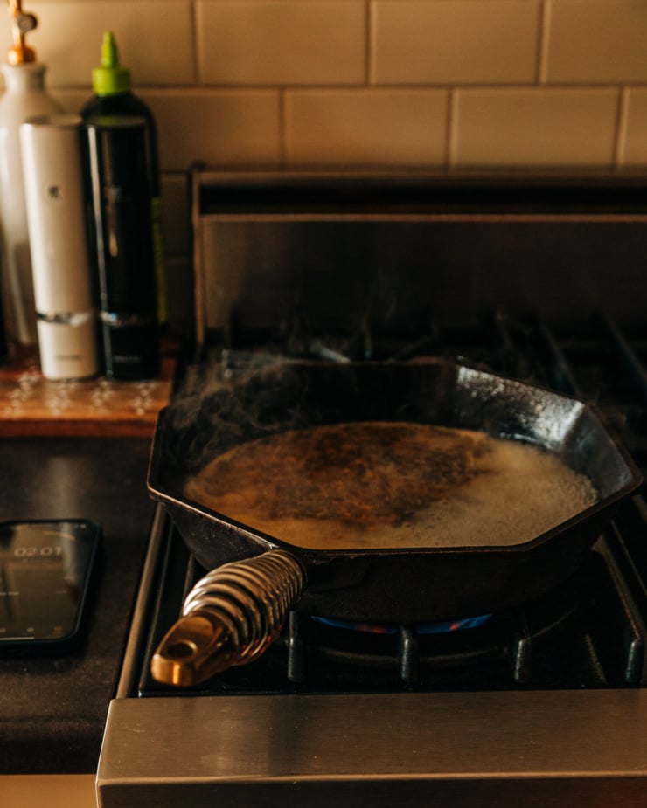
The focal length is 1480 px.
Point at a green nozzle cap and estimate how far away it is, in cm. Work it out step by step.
Location: (110, 70)
Edge pixels: (108, 31), (111, 94)
Size in pixels = sqrt((111 - 108)^2 + (94 - 31)^2) = 63 px
Actual size ≈ 4.8 cm
Depth = focal length * actual size / size in pixels = 1480 * 4.8 / 63 = 112.8 cm
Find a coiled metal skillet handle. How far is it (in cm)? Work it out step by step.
Location: (229, 618)
Edge pixels: (157, 680), (297, 560)
Size in pixels = sqrt((297 - 157)^2 + (680 - 560)^2) = 184 px
Actual size ≈ 9.0 cm
Depth = focal length * actual size / size in pixels = 1480 * 9.0 / 184 = 72.4 cm
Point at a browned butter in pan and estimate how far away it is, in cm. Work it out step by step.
Location: (391, 488)
Edge pixels: (188, 485), (594, 492)
Size in pixels = sqrt((594 - 188)^2 + (492 - 485)^2) = 406 px
Actual size ≈ 25.4 cm
Depth = focal length * actual size / size in pixels = 1480 * 25.4 / 406 = 92.6 cm
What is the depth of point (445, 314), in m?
1.197
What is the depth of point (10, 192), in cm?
116.4
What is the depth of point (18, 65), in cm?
112.7
